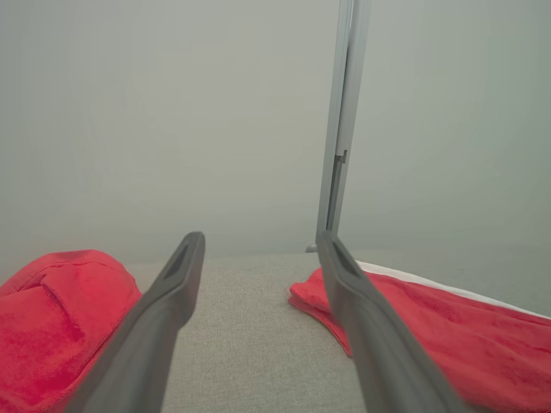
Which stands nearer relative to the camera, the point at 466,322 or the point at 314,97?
the point at 466,322

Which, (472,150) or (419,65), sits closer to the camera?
(419,65)

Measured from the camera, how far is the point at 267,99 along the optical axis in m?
0.64

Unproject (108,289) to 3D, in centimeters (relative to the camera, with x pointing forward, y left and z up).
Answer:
(26.4, 16.3, -8.1)

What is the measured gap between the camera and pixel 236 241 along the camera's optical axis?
0.72 metres

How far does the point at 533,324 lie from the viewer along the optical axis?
25.4 cm

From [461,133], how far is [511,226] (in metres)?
0.38

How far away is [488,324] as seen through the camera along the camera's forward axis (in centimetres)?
27.0

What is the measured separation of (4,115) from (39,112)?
6.7cm

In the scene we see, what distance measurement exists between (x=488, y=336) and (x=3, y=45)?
0.85 meters

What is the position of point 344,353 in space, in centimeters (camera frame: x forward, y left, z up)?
(26.5, -6.7, -14.2)

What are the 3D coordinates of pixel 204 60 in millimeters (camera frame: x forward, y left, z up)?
(582, 146, 301)

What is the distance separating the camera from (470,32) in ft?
2.25

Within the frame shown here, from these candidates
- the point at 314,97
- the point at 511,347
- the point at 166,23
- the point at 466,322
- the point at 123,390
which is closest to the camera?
the point at 123,390

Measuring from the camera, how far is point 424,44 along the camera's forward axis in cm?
67.7

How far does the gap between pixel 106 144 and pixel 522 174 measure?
1.12 m

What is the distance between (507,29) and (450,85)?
0.19 m

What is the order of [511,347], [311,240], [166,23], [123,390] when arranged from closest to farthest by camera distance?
[123,390], [511,347], [166,23], [311,240]

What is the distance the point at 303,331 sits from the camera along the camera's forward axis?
289mm

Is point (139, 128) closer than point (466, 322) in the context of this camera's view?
No

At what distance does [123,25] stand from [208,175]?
329 mm

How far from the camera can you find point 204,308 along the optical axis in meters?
0.32

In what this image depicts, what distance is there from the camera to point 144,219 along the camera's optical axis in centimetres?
64.7
